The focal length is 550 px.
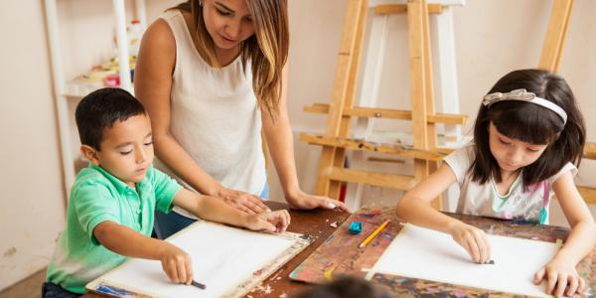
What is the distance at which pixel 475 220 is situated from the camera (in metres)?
1.28

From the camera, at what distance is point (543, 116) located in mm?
1263

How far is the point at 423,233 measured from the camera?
46.5 inches

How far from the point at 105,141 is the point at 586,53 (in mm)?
1904

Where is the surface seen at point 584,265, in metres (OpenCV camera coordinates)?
(0.55, 0.22, 1.04)

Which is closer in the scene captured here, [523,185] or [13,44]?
[523,185]

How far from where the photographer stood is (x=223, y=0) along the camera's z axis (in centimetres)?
120

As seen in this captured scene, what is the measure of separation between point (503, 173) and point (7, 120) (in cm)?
200

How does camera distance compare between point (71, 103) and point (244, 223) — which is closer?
point (244, 223)

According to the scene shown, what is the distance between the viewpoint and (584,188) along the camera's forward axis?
204cm

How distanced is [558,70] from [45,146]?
227cm

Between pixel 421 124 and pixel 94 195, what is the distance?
1.46 m

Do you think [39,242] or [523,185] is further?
[39,242]

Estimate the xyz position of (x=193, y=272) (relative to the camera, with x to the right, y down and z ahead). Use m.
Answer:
(-0.19, 0.22, 0.97)

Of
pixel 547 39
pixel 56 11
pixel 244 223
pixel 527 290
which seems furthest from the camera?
pixel 56 11

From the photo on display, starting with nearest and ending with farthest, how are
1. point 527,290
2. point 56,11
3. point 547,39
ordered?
point 527,290 < point 547,39 < point 56,11

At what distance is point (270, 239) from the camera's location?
115 centimetres

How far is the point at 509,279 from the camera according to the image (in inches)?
38.1

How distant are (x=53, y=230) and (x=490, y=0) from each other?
2268 millimetres

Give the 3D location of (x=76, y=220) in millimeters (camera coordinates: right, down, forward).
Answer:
(-460, 148, 1136)

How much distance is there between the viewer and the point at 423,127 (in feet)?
7.27

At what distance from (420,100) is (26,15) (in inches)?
67.9

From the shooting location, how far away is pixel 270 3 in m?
1.22
